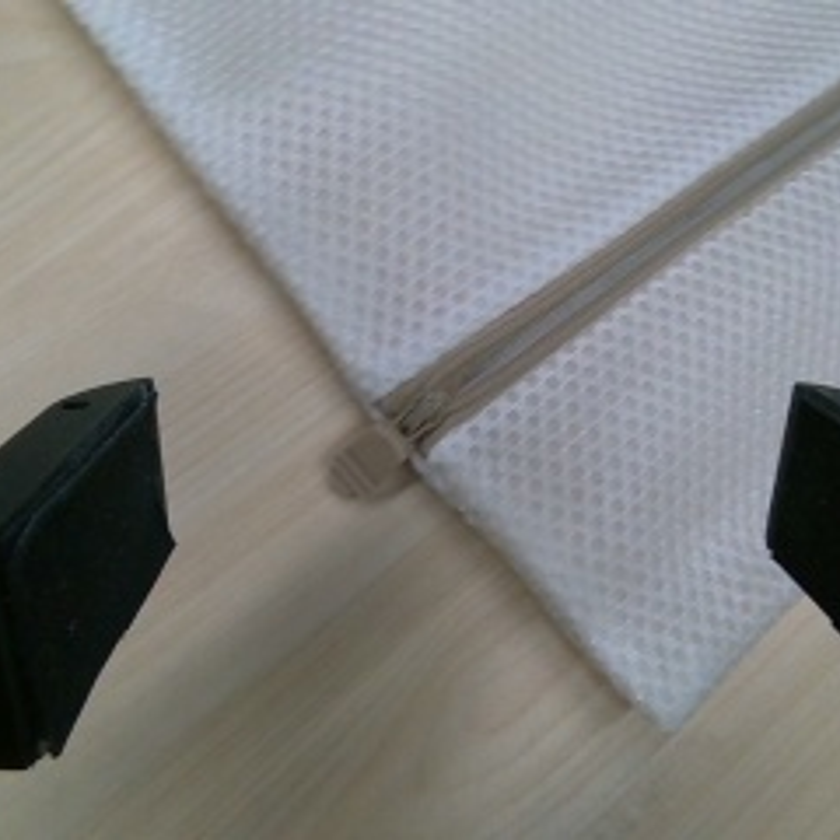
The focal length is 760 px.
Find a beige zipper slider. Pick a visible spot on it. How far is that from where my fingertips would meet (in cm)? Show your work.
Where the fingertips would meet: pixel (481, 470), depth ≈ 11.4 cm
Beige zipper slider: pixel (369, 463), depth ≈ 15.8 cm
Forward = object depth - fingertip depth = 15.8 - 11.4 = 4.4 cm
Right of the fingertips ≈ -1.9 cm
Down from the fingertips ≈ 0.1 cm
Total distance = sqrt(forward^2 + right^2 + down^2) = sqrt(4.4^2 + (-1.9)^2 + 0.1^2) = 4.8 cm
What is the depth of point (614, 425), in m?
0.167
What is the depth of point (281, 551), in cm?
15.2
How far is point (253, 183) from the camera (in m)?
0.167
